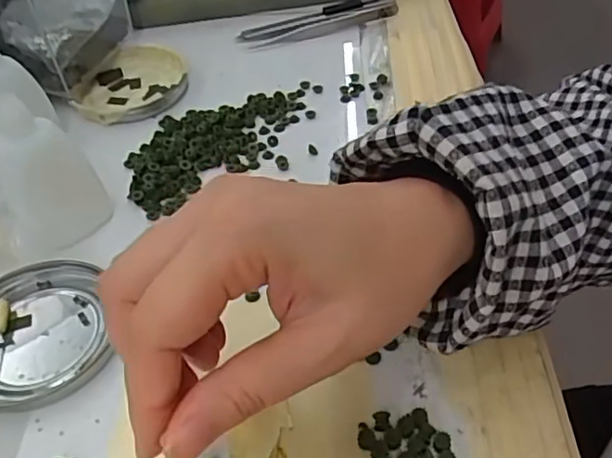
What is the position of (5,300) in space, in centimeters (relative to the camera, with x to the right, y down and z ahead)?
(-14.5, 3.6, 31.2)

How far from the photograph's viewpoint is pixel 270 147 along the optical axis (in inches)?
15.07

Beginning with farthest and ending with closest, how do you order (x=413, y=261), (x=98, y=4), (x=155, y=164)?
(x=98, y=4)
(x=155, y=164)
(x=413, y=261)

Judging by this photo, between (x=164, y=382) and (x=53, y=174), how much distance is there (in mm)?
184

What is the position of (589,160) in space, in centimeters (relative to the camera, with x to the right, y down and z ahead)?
(11.7, -2.8, 22.9)

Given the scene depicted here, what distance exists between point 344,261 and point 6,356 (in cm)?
19.5

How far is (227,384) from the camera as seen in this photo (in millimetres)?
182

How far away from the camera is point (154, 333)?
0.18 m

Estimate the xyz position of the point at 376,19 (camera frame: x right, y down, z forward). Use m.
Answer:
(0.059, -0.166, 0.474)

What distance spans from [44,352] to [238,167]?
149 mm

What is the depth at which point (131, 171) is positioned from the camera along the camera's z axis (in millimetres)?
379

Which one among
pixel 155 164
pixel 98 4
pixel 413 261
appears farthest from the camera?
pixel 98 4

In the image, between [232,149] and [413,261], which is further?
[232,149]

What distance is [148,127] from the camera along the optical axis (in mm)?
408

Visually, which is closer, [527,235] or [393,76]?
[527,235]

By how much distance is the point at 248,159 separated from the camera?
37.6cm

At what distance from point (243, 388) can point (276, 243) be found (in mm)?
46

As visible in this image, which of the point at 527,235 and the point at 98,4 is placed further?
the point at 98,4

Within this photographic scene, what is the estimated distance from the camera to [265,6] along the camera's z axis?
19.73 inches

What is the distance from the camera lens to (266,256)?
17.6 centimetres

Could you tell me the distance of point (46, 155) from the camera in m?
0.32

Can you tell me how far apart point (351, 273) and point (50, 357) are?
0.586 feet

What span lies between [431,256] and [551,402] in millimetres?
104
